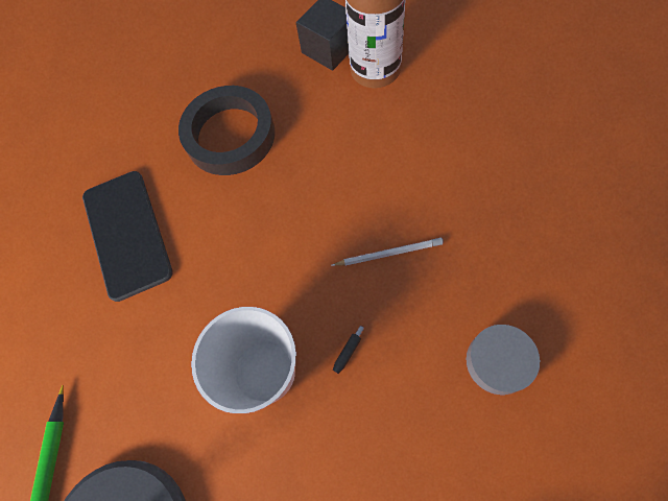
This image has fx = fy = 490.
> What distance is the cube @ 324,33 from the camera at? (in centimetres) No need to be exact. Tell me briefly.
The cube @ 324,33 appears at a camera distance of 56 cm.
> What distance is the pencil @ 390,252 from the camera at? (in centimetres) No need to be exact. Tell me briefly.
The pencil @ 390,252 appears at a camera distance of 50 cm.
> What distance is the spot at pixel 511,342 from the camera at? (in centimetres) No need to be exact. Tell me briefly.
The spot at pixel 511,342 appears at a camera distance of 44 cm.
